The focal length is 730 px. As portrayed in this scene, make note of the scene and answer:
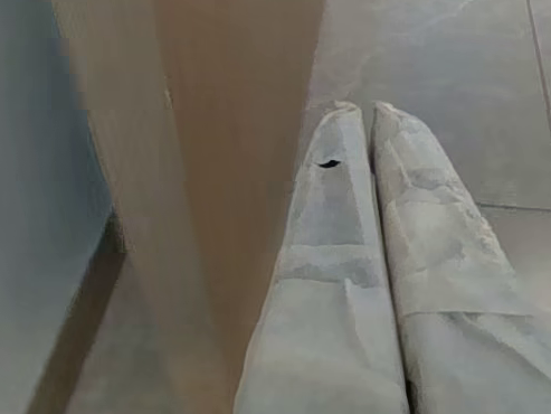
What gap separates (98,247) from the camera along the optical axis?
3.025ft

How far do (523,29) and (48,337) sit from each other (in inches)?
39.24

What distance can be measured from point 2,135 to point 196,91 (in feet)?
0.845

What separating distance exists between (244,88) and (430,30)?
2.553 feet

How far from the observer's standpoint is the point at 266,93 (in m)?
0.797

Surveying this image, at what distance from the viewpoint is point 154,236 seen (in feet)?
1.777

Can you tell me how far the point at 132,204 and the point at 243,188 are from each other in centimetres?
20.0

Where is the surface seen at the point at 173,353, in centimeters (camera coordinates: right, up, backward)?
(-8.9, -12.7, -65.3)

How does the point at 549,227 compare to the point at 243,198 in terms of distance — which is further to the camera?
the point at 549,227

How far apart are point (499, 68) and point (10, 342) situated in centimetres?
91.2

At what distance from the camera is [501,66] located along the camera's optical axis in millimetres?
1256

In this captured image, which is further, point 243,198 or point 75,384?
point 75,384

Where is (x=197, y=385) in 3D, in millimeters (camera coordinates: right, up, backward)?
(-72, -166, -695)

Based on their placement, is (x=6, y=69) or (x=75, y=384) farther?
(x=75, y=384)

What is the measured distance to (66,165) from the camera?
817 millimetres

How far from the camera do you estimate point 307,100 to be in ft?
3.933

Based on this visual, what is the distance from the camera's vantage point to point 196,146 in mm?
520

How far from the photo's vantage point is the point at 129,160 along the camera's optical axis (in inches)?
19.12

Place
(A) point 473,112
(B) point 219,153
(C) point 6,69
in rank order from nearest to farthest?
(B) point 219,153 < (C) point 6,69 < (A) point 473,112

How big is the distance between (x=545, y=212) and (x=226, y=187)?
0.580m

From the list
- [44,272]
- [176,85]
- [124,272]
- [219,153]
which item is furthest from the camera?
[124,272]

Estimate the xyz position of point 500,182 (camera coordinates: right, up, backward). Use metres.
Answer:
(0.330, 0.035, -1.062)

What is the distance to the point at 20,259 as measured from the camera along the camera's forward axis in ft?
2.403
